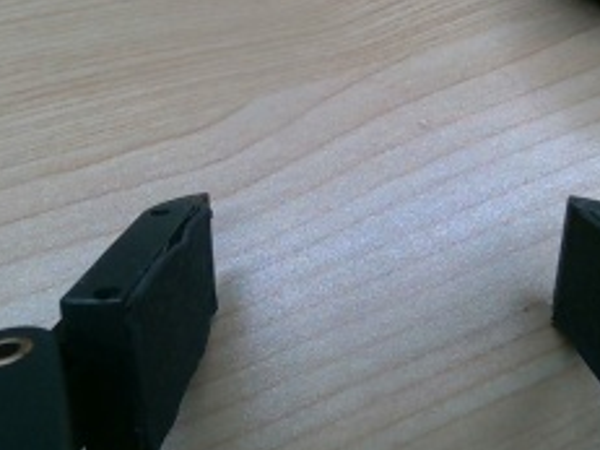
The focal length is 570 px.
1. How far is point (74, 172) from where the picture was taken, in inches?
5.0 inches
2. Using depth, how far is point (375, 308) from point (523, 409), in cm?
3.2 centimetres
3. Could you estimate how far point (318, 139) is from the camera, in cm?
12.8 centimetres
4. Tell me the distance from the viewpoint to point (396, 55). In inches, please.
5.5 inches
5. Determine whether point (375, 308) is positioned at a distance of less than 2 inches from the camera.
Nope
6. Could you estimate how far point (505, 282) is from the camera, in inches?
4.3 inches
